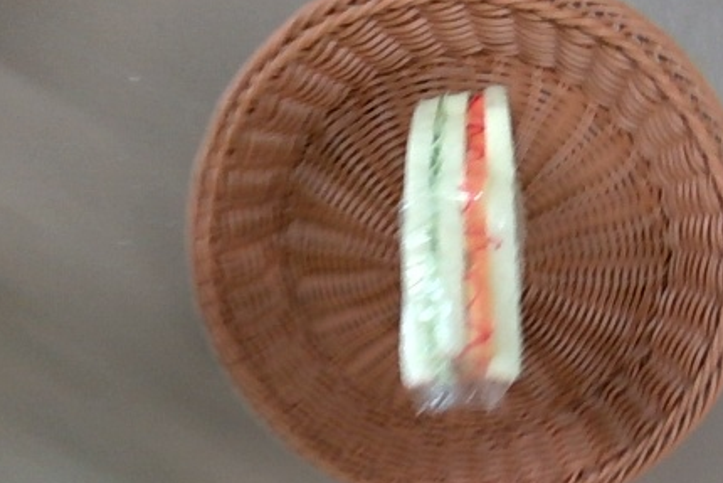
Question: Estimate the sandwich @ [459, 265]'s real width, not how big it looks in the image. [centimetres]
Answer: Close to 5.3 cm.

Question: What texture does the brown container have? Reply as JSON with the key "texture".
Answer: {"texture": "woven"}

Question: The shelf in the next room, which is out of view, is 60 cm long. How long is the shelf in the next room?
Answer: 60 cm

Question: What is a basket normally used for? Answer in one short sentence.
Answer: It is used for holding or carrying things.

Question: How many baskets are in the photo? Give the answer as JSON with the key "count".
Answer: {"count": 1}

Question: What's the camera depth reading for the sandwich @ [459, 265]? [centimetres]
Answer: Estimated at 28.0 cm.

